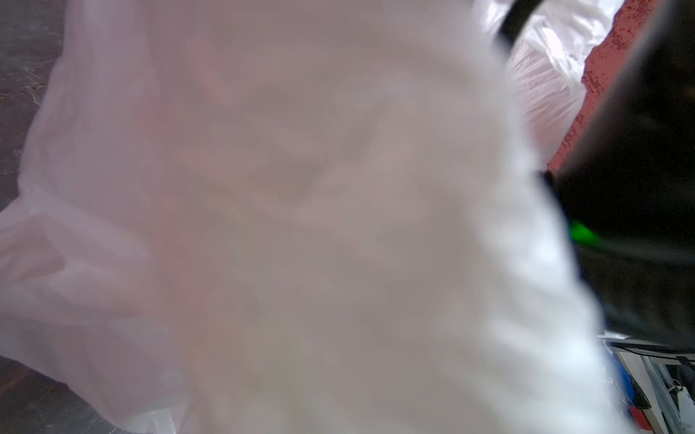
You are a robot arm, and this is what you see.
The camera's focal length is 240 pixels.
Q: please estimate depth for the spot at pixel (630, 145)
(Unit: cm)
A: 4.7 cm
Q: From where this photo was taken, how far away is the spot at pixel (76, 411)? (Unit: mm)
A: 157 mm
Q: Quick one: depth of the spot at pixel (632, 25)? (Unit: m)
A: 0.399 m
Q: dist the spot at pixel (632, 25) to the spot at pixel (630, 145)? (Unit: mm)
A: 614 mm
